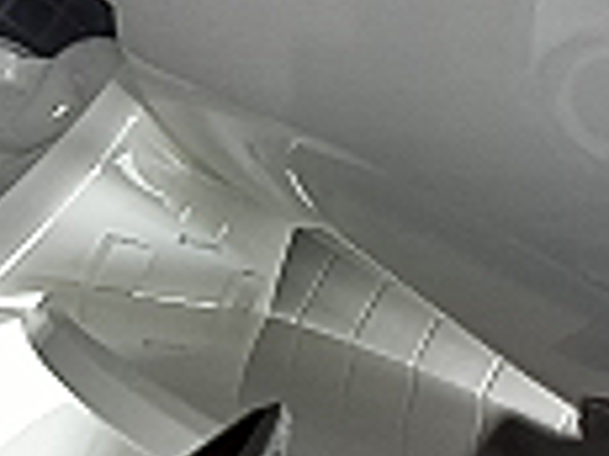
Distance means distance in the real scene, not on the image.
1. Tell me the distance between the spot at pixel (103, 278) and the spot at pixel (2, 257). No need to be exact. Don't use digits.
six centimetres
2. How far does the spot at pixel (103, 278) lie from the point of view of this shot? No need to be exact. Don't use digits.
thirty-five centimetres
3. Please report the distance between the lens and the spot at pixel (23, 416). No need to be exact. Don't use digits.
thirty-four centimetres
4. Please compute the straight-line distance between the spot at pixel (113, 241) and the spot at pixel (23, 416). No need to be exact. Don't use digits.
thirteen centimetres
